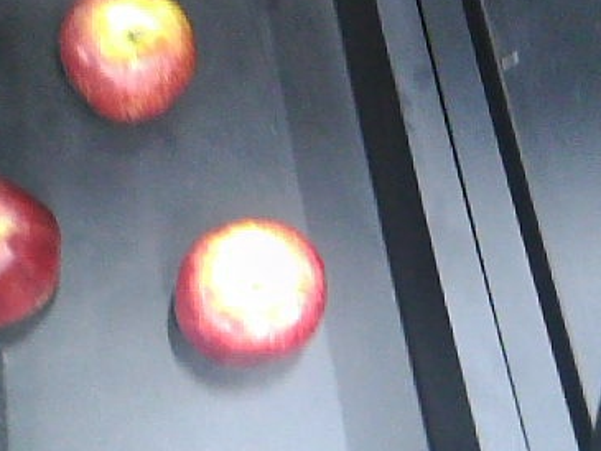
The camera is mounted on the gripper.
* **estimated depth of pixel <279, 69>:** 51 cm
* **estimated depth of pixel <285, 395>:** 45 cm
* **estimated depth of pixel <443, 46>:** 45 cm
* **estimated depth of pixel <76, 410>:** 44 cm
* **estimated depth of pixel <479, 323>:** 43 cm
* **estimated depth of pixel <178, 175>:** 48 cm
